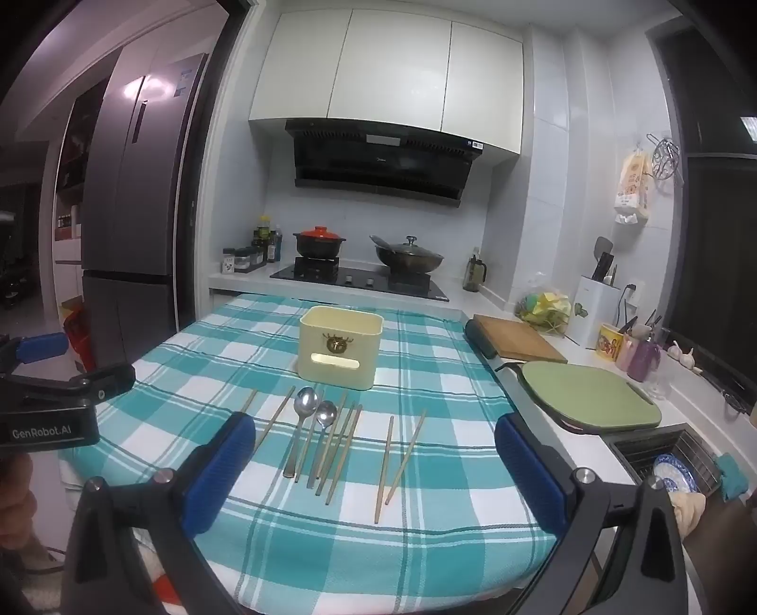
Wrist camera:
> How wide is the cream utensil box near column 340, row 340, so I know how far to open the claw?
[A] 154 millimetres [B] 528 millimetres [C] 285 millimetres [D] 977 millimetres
[A] 154 millimetres
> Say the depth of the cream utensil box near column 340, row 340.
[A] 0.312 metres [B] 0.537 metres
[B] 0.537 metres
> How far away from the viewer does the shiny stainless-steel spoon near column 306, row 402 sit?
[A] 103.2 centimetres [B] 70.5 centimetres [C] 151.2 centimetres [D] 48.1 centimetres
[D] 48.1 centimetres
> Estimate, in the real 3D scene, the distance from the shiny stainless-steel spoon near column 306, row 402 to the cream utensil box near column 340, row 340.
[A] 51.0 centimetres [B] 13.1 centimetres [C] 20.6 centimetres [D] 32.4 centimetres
[B] 13.1 centimetres
